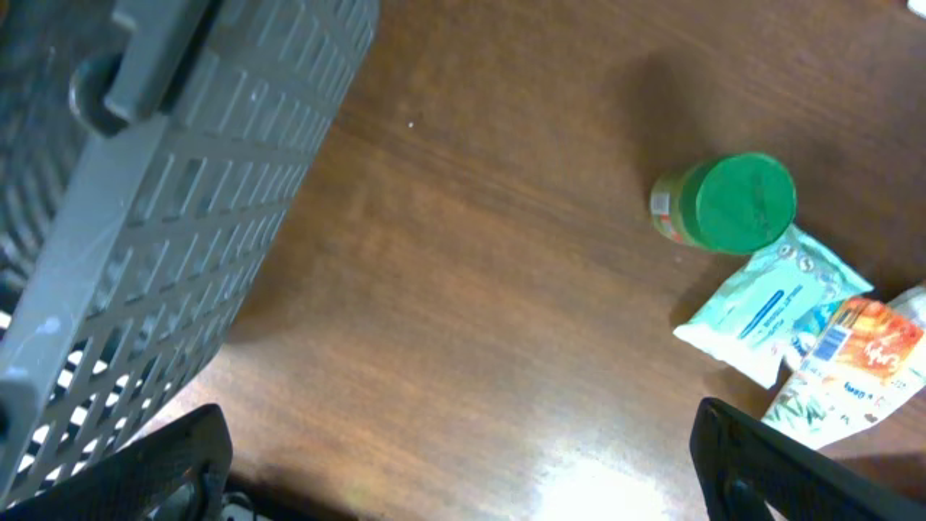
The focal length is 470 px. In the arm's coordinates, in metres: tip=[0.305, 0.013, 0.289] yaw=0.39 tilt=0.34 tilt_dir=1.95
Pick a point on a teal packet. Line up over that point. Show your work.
Teal packet: pixel (796, 277)
Going straight down, the gripper lands at: (463, 261)
Offset right in the picture ≈ 0.248 m
Offset up in the picture ≈ -0.005 m
Picture right, in the arm's axes = (cos(yaw), sin(yaw)) = (cos(0.39), sin(0.39)) = (0.925, 0.380)
Picture up, in the arm's axes = (-sin(yaw), cos(yaw)) = (-0.380, 0.925)
Move = offset right × picture right + offset up × picture up = 0.248 × (0.925, 0.380) + (-0.005) × (-0.380, 0.925) = (0.231, 0.090) m
New position = tip + move = (0.305, 0.013) + (0.231, 0.090) = (0.536, 0.103) m
Distance to move = √(0.231² + 0.090²) = 0.248 m
Already lined up (within 0.02 m)? 0.248 ≥ 0.02, so no
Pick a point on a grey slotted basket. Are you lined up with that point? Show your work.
Grey slotted basket: pixel (181, 188)
Going straight down, the gripper lands at: (463, 261)
Offset right in the picture ≈ -0.106 m
Offset up in the picture ≈ 0.051 m
Picture right, in the arm's axes = (cos(yaw), sin(yaw)) = (cos(0.39), sin(0.39)) = (0.925, 0.380)
Picture up, in the arm's axes = (-sin(yaw), cos(yaw)) = (-0.380, 0.925)
Move = offset right × picture right + offset up × picture up = -0.106 × (0.925, 0.380) + 0.051 × (-0.380, 0.925) = (-0.117, 0.007) m
New position = tip + move = (0.305, 0.013) + (-0.117, 0.007) = (0.188, 0.020) m
Distance to move = √((-0.117)² + 0.007²) = 0.117 m
Lined up (within 0.02 m)? 0.117 ≥ 0.02, so no
